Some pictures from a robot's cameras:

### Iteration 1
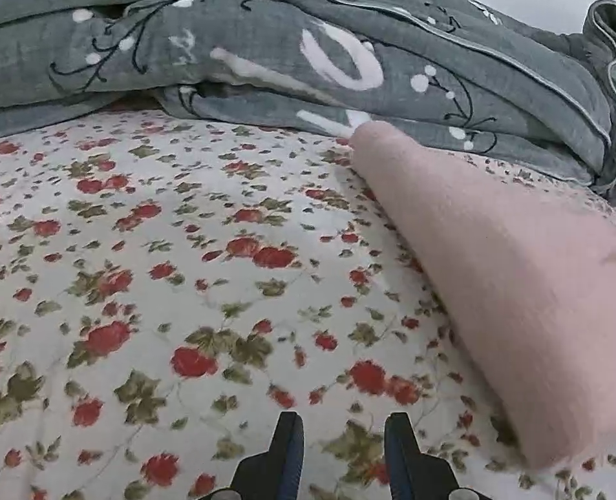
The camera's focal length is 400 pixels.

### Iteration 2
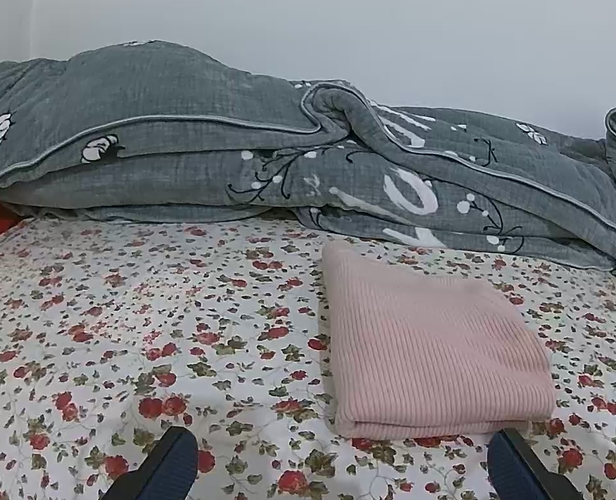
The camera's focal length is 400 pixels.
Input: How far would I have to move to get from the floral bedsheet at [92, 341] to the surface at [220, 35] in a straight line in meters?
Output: Around 0.764 m.
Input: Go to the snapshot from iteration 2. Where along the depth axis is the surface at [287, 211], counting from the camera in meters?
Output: Around 0.746 m.
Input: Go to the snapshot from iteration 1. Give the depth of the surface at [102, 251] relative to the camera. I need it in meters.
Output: Around 0.213 m.
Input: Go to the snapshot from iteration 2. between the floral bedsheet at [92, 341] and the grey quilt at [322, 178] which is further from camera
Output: The grey quilt.
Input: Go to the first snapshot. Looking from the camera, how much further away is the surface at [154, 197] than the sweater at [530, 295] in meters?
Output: Around 0.116 m.
